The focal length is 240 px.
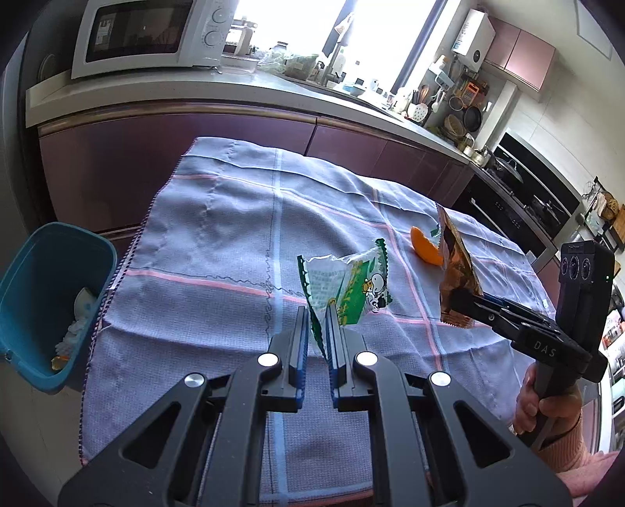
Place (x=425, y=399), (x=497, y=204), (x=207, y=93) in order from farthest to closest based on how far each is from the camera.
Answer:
(x=497, y=204) > (x=207, y=93) > (x=425, y=399)

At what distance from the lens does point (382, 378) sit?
0.067 meters

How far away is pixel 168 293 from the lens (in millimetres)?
149

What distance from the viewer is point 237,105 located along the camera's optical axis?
0.445 metres

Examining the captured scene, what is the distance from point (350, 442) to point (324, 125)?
27.27 inches

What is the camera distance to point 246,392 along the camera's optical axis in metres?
0.062

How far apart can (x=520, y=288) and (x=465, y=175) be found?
1.316m

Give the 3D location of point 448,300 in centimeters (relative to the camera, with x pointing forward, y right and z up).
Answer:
(17.7, 11.1, -4.1)

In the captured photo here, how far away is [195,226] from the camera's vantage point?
0.205m

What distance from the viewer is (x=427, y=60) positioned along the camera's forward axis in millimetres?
1192

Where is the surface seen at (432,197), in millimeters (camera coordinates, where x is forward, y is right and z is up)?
(1444, 780, 367)

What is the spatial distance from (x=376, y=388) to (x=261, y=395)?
36 millimetres

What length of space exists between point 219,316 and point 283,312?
1.91 inches

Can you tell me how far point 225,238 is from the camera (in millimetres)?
209

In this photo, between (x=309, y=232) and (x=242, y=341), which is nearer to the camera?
(x=242, y=341)

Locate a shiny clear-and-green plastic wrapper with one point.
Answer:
(346, 289)

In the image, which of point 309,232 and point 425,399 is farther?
point 309,232

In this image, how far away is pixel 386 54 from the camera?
1169mm
